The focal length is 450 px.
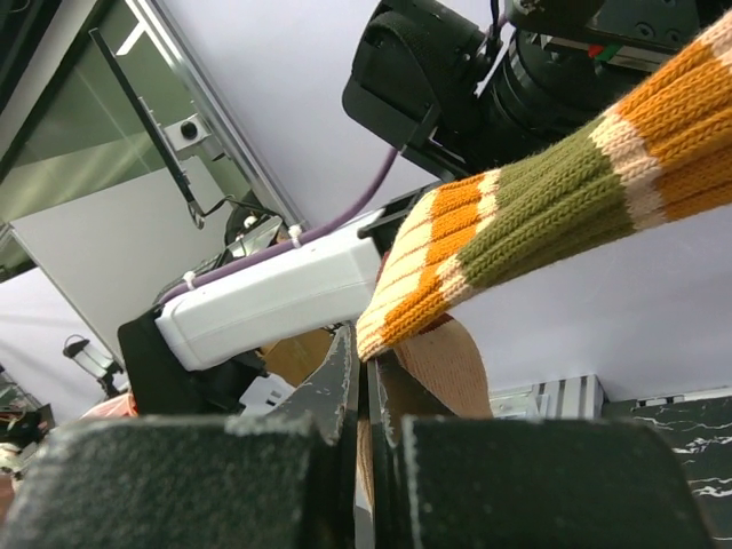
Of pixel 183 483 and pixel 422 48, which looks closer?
pixel 183 483

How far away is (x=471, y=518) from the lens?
0.102 ft

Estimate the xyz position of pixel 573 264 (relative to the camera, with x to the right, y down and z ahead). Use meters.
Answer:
(0.250, -0.018, 0.549)

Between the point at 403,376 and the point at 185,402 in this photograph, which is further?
the point at 185,402

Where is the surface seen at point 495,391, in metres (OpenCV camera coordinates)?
(0.194, 0.174, 0.694)

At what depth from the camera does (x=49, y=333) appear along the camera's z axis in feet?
8.678

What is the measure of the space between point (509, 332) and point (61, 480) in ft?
2.130

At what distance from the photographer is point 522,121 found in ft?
0.685

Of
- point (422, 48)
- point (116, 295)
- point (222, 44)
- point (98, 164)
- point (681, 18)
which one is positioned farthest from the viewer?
point (98, 164)

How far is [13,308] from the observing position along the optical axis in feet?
8.621

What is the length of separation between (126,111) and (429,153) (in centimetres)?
306.7

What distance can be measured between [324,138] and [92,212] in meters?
2.007

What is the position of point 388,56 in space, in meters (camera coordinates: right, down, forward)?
(0.009, -0.110, 0.221)

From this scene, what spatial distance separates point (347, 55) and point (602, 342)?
0.490 metres

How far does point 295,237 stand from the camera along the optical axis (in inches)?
12.08

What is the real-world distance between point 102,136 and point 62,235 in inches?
46.83

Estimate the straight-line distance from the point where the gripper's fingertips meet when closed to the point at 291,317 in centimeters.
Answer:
15.6

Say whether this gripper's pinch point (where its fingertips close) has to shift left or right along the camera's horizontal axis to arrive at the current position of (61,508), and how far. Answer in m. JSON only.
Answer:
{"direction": "left", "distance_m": 0.019}

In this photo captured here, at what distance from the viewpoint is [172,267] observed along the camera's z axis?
2.373 m

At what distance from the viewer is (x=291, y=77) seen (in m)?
0.602

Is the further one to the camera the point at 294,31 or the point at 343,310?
the point at 294,31

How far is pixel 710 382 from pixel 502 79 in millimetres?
502

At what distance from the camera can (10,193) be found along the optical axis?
139.93 inches

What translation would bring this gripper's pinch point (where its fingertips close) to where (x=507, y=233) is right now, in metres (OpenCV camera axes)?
(0.032, -0.029, -0.051)

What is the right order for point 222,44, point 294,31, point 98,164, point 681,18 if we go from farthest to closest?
point 98,164, point 222,44, point 294,31, point 681,18

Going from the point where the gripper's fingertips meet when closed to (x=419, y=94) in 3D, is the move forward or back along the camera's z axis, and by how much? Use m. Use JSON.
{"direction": "forward", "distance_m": 0.077}

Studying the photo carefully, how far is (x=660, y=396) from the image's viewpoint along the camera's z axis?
0.539 meters
